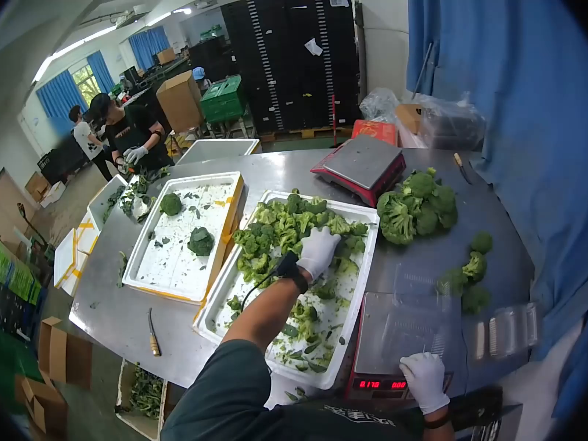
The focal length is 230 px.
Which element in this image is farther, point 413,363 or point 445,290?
point 445,290

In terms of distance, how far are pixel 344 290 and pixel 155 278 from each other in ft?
2.35

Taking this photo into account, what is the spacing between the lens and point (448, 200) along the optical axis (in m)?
0.64

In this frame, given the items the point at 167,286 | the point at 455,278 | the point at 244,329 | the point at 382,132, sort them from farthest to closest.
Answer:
1. the point at 382,132
2. the point at 167,286
3. the point at 455,278
4. the point at 244,329

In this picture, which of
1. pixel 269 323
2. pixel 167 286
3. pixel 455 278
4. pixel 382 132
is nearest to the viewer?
pixel 269 323

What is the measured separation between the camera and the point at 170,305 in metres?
0.71

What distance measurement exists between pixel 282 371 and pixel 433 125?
4.099 feet

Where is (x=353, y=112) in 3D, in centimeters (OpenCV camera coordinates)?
(65.9, -117.8, 221.2)

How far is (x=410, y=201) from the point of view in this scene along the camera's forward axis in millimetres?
704

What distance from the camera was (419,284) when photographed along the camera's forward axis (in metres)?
0.61

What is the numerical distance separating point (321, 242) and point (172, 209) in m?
0.71

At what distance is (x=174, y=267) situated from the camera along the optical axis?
0.79 meters

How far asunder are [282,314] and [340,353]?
0.23m

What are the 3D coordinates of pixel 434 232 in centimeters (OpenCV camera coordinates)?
(54.1, 4.9, 75.1)

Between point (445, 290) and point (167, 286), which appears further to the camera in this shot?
point (167, 286)

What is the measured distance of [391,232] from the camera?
27.73 inches

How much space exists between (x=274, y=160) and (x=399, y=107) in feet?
3.58

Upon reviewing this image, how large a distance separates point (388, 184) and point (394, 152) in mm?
156

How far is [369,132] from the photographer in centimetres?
138.3

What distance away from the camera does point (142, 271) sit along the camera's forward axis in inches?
31.37

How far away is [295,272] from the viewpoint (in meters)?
0.49

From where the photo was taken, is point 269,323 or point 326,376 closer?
point 269,323

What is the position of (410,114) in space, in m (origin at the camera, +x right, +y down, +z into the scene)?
(0.779, -0.691, 1.230)
